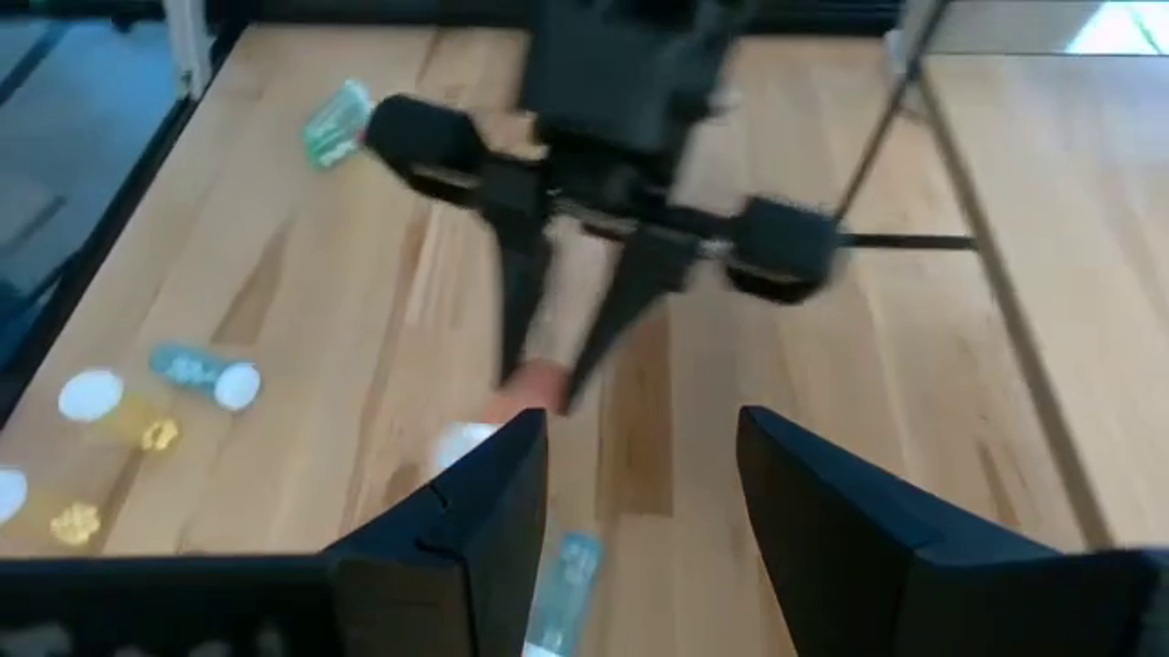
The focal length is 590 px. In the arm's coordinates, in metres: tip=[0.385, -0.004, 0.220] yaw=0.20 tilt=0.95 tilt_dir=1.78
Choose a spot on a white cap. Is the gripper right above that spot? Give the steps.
White cap: pixel (92, 393)
Spot straight below the gripper: (619, 618)
Offset right in the image ~ -0.271 m
Offset up in the image ~ 0.093 m
Image right, in the arm's axes = (cos(yaw), sin(yaw)) = (cos(0.20), sin(0.20)) = (0.980, 0.199)
Image up, in the arm's axes = (-sin(yaw), cos(yaw)) = (-0.199, 0.980)
Move = offset right * image right + offset up * image up = -0.271 * (0.980, 0.199) + 0.093 * (-0.199, 0.980) = (-0.284, 0.037) m
Goal = tip + move = (0.385, -0.004) + (-0.284, 0.037) = (0.101, 0.033) m
Distance to move = sqrt((-0.284)**2 + 0.037**2) = 0.286 m
Lined up (within 0.02 m)? 0.286 >= 0.02, so no
